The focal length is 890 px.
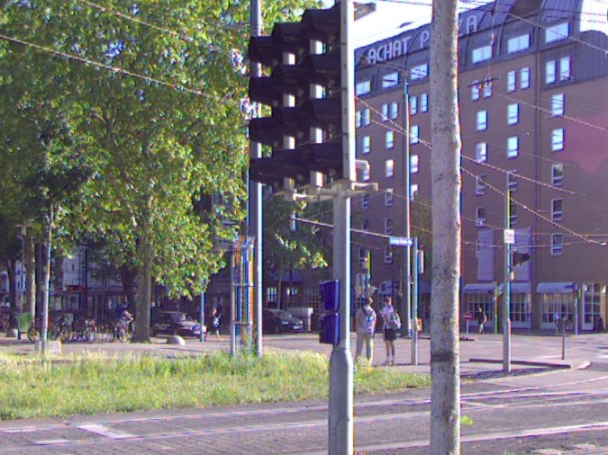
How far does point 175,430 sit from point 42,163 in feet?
58.1

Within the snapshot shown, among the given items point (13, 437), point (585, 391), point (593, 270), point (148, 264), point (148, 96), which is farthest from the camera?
point (593, 270)

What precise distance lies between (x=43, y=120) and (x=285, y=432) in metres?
19.2

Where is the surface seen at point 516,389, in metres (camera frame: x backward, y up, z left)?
(-16.98, -2.95, -3.98)

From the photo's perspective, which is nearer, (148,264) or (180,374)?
(180,374)

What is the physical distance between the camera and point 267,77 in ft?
19.2

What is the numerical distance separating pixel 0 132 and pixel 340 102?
28.6 metres

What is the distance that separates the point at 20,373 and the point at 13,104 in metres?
17.9

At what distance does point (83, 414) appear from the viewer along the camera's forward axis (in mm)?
12090

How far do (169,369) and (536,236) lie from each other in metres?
61.6

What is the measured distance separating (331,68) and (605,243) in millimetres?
69674

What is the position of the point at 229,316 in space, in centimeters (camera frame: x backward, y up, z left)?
(-2164, -211, 186)

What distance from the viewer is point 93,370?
58.1ft

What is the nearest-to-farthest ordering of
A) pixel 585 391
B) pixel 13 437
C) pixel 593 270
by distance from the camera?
1. pixel 13 437
2. pixel 585 391
3. pixel 593 270

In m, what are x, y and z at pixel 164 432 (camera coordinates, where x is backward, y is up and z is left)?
(-10.48, -2.37, 1.69)

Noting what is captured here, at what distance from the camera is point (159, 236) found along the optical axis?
122ft

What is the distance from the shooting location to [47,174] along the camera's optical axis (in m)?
27.2

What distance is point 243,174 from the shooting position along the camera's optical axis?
6.23m

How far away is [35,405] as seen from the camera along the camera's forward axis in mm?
12949

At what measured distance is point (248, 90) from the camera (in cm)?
615

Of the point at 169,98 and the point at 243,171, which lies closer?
the point at 243,171

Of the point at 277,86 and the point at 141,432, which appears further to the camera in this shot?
the point at 141,432

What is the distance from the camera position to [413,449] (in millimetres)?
9798
